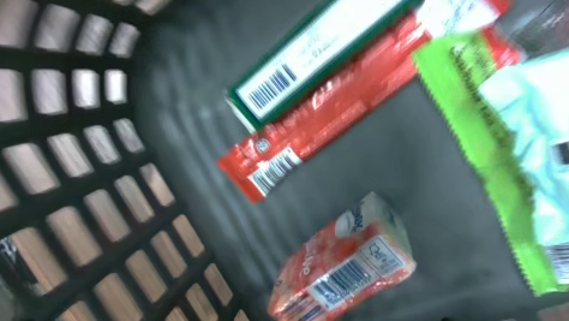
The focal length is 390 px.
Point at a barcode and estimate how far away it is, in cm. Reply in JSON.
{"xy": [267, 177], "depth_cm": 22.9}
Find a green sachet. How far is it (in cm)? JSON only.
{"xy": [459, 60], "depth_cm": 18.0}
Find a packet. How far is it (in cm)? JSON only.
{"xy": [352, 261], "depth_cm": 17.9}
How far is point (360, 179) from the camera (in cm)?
21.9
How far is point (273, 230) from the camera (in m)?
0.243
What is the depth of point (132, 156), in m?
0.225
